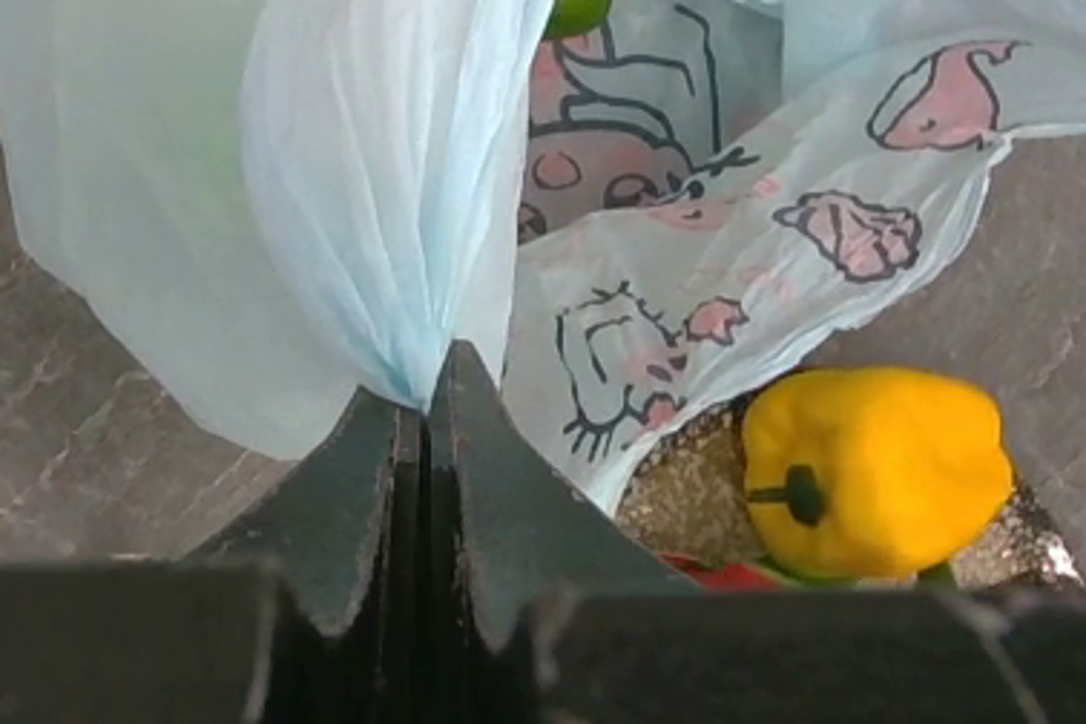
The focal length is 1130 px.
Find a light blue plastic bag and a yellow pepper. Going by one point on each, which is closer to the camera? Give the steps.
Light blue plastic bag: pixel (288, 122), depth ≈ 13.9 cm
Yellow pepper: pixel (874, 466), depth ≈ 36.6 cm
Compare the depths: 13.9 < 36.6
Answer: light blue plastic bag
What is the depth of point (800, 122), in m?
0.311
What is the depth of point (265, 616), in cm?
3.7
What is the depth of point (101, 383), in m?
0.361
